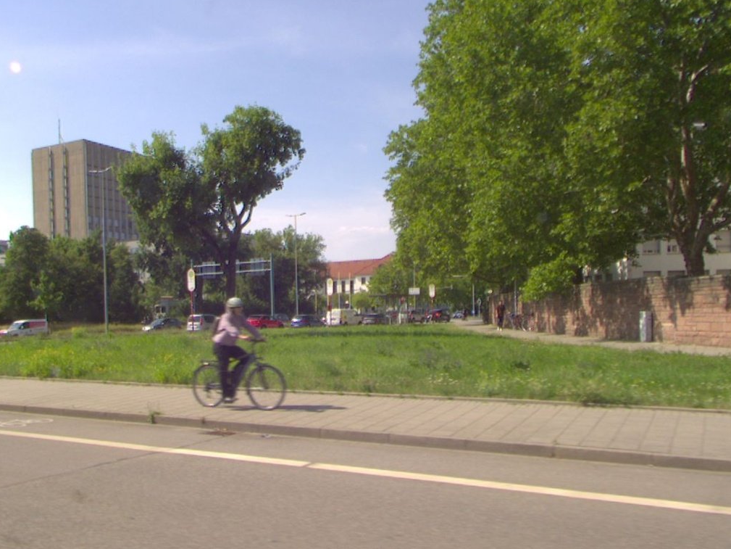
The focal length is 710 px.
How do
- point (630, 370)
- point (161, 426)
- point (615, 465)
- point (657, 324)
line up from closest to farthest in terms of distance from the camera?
point (615, 465) → point (161, 426) → point (630, 370) → point (657, 324)

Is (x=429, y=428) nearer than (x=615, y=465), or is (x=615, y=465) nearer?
(x=615, y=465)

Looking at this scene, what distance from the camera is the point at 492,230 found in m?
31.8

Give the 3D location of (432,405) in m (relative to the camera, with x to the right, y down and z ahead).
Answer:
(1.03, 1.99, 11.34)

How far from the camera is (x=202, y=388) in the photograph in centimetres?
1149

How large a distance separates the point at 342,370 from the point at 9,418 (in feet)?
25.4

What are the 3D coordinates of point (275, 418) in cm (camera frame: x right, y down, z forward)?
(-136, 206, 1047)

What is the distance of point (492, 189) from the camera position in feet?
94.6

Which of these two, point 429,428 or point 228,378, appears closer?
point 429,428

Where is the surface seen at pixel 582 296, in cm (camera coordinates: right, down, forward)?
(992, 102, 3459)

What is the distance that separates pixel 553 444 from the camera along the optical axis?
8.46 m

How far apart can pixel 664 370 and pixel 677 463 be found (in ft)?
28.1

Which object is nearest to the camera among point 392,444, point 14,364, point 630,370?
point 392,444

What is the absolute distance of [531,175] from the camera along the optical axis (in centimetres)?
2935

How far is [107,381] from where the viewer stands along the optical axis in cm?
1498

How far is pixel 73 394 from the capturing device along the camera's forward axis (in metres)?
13.1

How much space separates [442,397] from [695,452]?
4.47 meters

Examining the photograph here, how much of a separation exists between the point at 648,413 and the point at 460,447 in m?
3.25

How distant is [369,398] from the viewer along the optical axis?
482 inches

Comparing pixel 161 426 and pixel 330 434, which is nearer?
pixel 330 434

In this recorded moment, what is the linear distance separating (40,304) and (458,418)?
60.4 m

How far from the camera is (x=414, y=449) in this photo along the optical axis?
8.77 meters

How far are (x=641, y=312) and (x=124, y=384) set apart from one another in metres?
21.4
